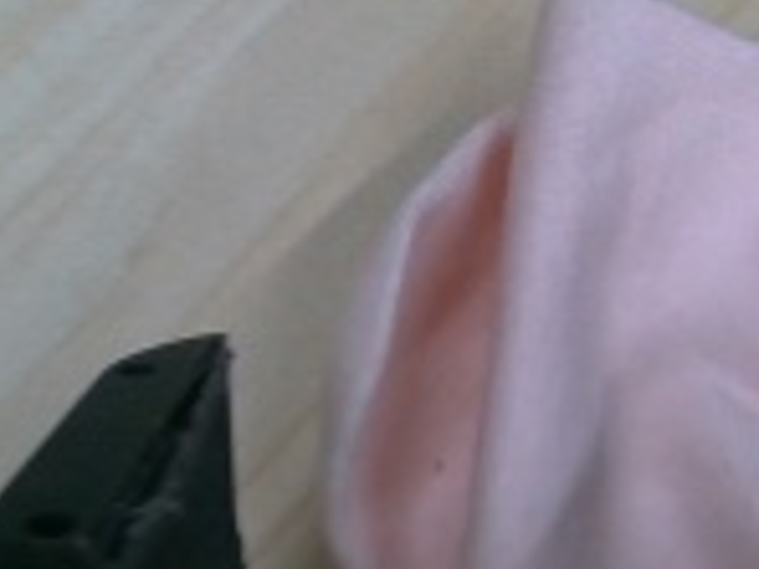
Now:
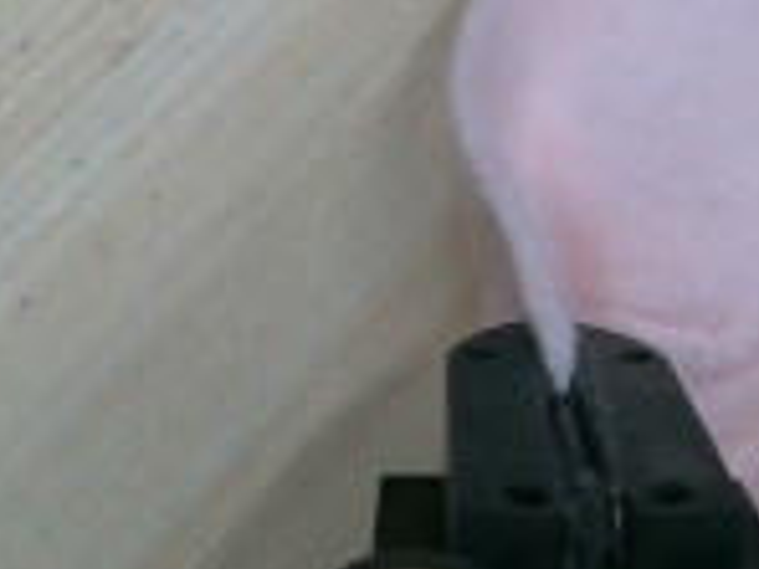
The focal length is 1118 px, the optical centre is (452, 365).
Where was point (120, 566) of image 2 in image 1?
out of view
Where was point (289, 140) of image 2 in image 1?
out of view
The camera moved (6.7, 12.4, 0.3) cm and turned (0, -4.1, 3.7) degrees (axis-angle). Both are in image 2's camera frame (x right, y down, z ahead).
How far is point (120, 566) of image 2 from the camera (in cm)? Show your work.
Match in image 1: out of view, so can't triangulate
Depth ≈ 10.9 cm
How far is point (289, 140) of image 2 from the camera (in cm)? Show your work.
Match in image 1: out of view, so can't triangulate
Depth ≈ 12.0 cm
